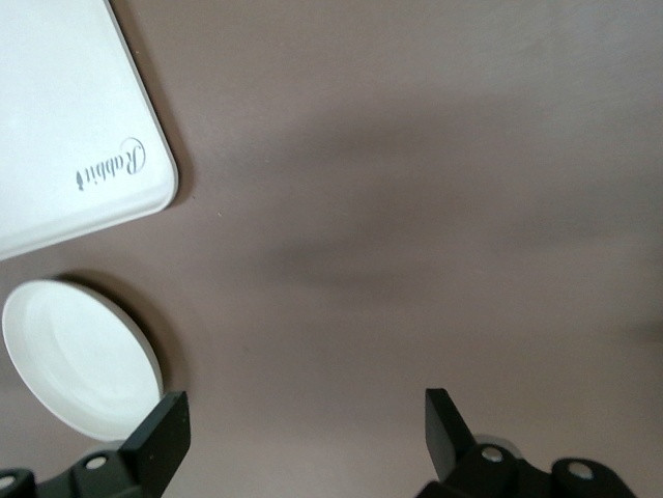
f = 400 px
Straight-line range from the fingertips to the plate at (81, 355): 0.385 m.
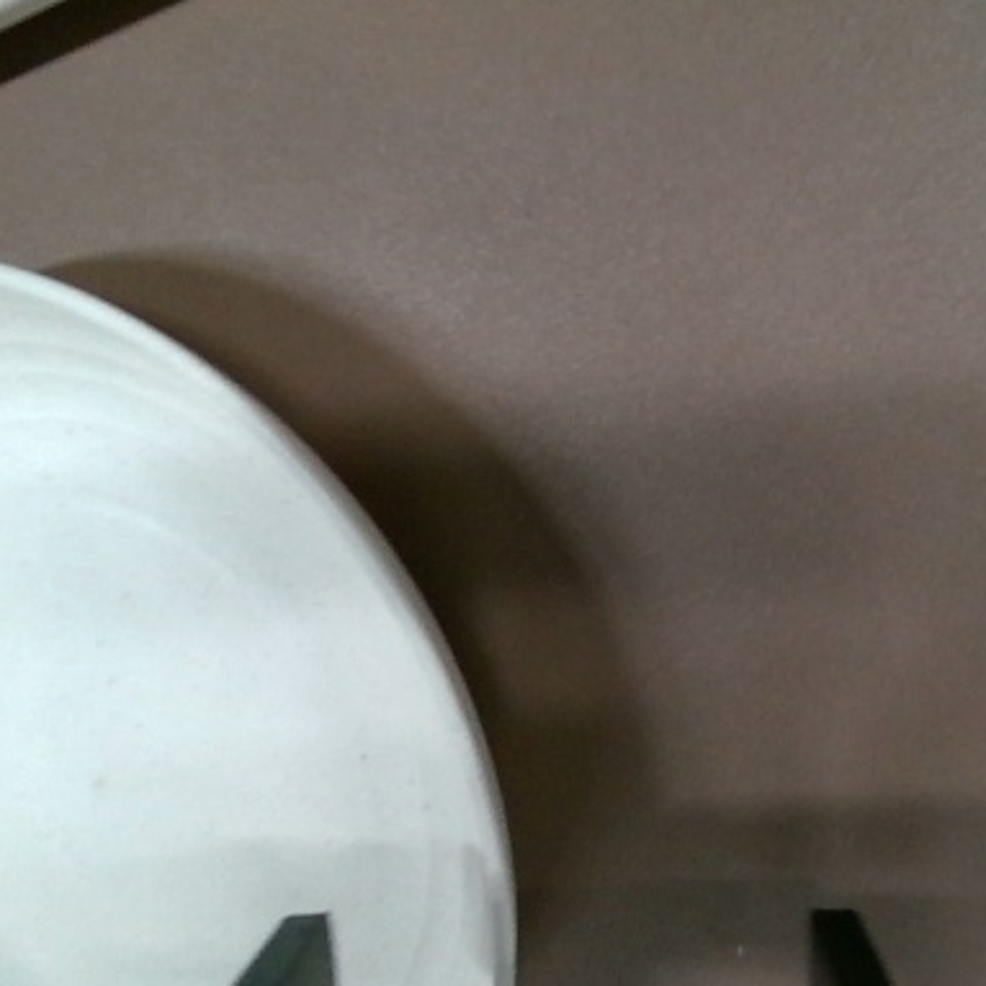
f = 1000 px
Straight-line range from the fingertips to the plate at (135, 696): 0.089 m.
